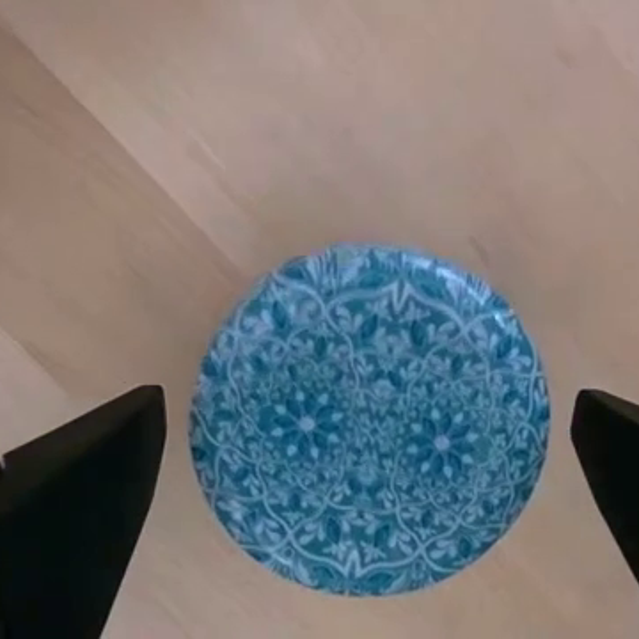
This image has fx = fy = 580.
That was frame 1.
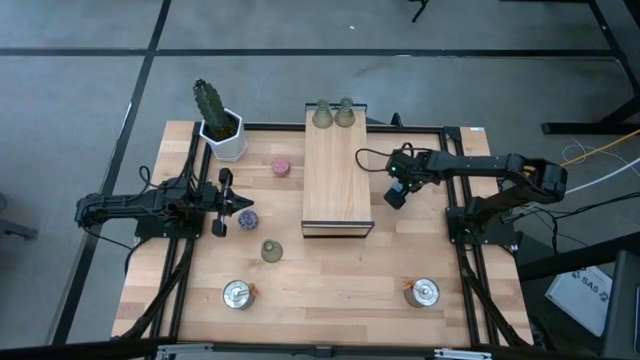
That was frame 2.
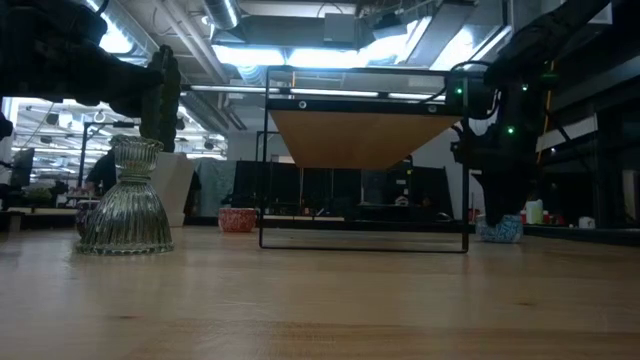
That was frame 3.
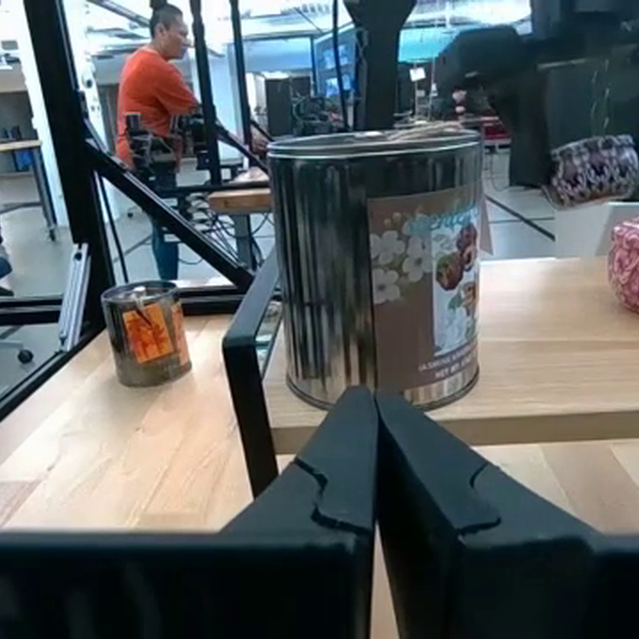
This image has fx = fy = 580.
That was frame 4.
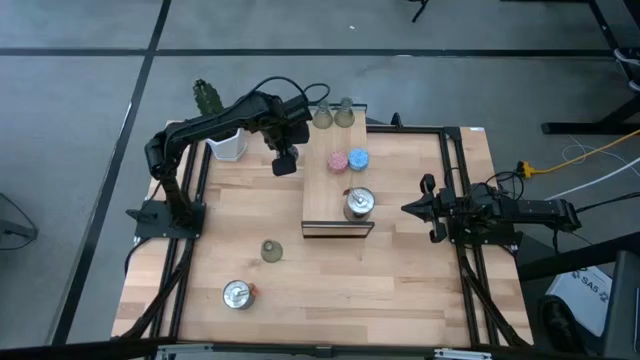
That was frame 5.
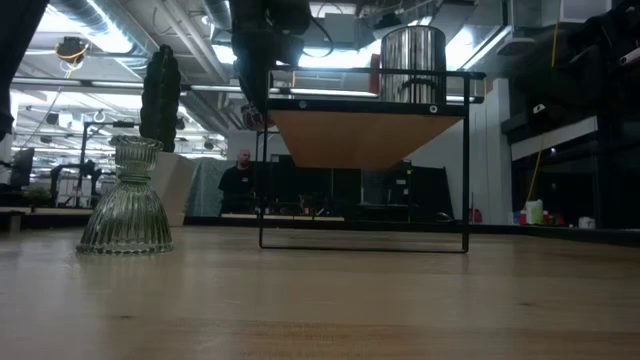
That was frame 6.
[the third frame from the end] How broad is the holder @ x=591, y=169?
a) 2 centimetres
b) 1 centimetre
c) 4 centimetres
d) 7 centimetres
c
